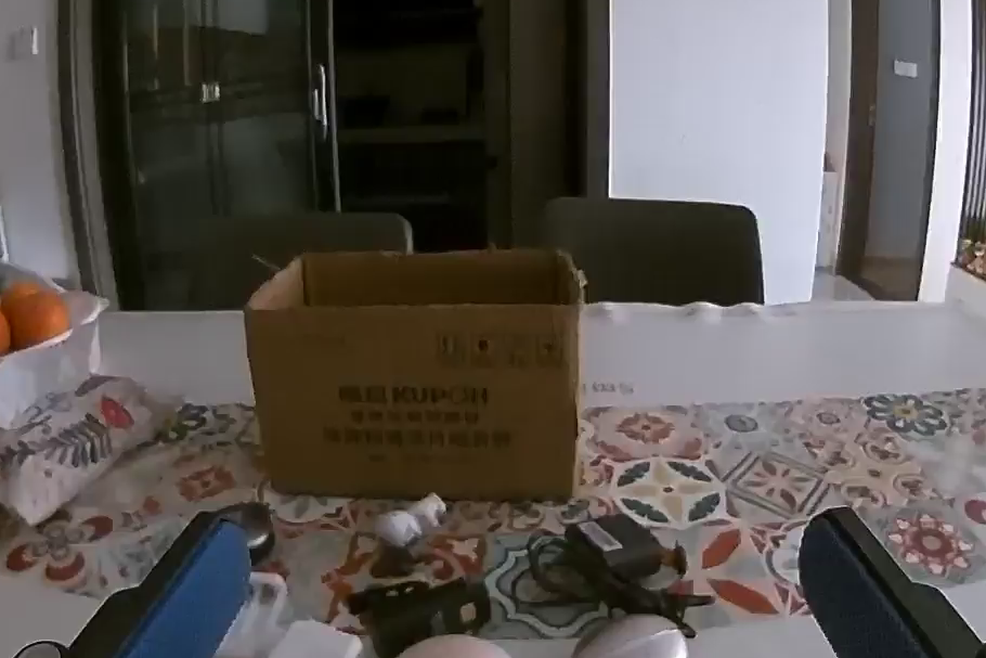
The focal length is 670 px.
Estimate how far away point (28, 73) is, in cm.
151.0
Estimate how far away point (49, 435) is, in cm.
43.6
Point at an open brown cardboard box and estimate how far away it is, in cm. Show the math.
Location: (415, 386)
Edges: (250, 375), (580, 375)
Apparent size = 580 − 250 = 330 px
Physical size ≈ 22.9 cm
Distance = focal length × physical size / apparent size = 670 × 22.9 / 330 = 46.5 cm
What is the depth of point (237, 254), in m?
0.954
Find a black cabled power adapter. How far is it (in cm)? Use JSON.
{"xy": [613, 559], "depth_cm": 37.1}
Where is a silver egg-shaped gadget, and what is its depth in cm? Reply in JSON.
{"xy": [630, 654], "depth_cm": 30.3}
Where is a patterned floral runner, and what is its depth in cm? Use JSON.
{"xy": [781, 478], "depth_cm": 49.7}
